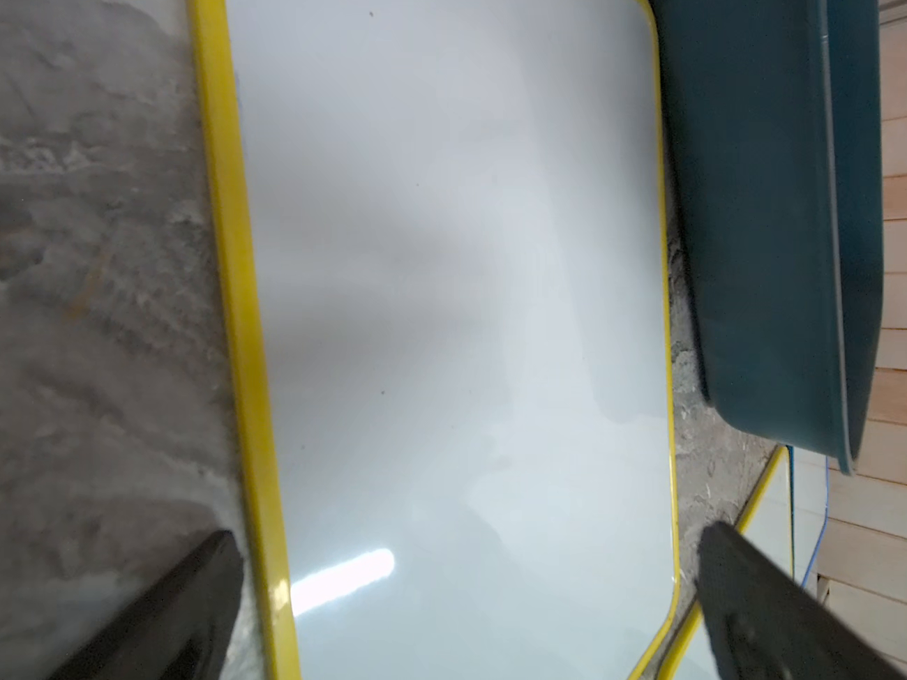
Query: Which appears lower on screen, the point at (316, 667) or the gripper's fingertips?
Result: The point at (316, 667) is lower in the photo.
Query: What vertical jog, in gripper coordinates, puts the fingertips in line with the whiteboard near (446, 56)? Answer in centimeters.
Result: The gripper should go 8.1 centimeters up.
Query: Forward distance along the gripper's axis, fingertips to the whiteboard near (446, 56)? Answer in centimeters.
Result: Estimated 8.6 centimeters.
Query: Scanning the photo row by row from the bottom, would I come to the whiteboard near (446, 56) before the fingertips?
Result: No.
